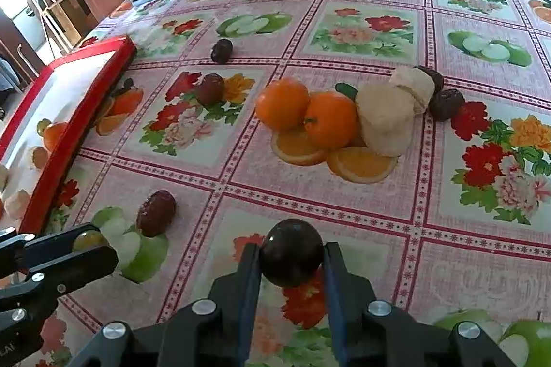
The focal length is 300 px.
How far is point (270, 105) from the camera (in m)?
0.181
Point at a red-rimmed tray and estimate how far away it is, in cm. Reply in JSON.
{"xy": [73, 85], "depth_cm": 32.3}
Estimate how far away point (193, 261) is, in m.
0.166
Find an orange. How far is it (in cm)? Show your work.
Position in the image: (280, 107)
Opposite edges: (272, 129), (291, 78)
Apparent size = √((291 - 272)² + (129 - 78)²) = 54 px
True size ≈ 3.5 cm
Depth = focal length · true size / apparent size = 300 · 3.5 / 54 = 19.4 cm
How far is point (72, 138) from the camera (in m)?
0.234
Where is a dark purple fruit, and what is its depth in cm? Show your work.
Position in the image: (291, 248)
Opposite edges: (271, 282), (311, 224)
Apparent size = √((311 - 271)² + (282 - 224)²) = 70 px
True size ≈ 2.8 cm
Depth = focal length · true size / apparent size = 300 · 2.8 / 70 = 12.0 cm
